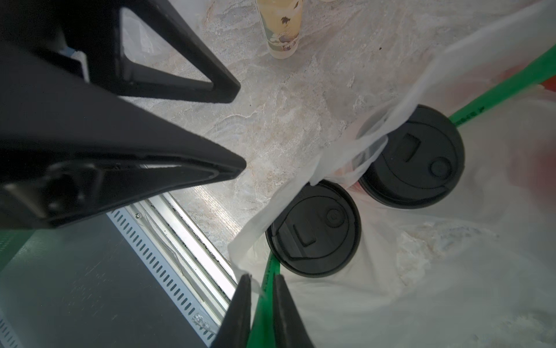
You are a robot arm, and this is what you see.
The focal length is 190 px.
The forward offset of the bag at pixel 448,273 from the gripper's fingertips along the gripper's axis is 15.4 cm.
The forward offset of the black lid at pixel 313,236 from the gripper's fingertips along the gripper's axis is 7.2 cm.
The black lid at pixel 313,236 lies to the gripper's right.
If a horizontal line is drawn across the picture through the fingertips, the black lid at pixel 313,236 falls above it.
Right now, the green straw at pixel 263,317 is 1.4 cm from the gripper tips.
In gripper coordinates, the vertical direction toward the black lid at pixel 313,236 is down.
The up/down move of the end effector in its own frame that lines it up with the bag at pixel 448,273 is 18.6 cm down.
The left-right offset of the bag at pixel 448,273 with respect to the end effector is 29.5 cm to the right.
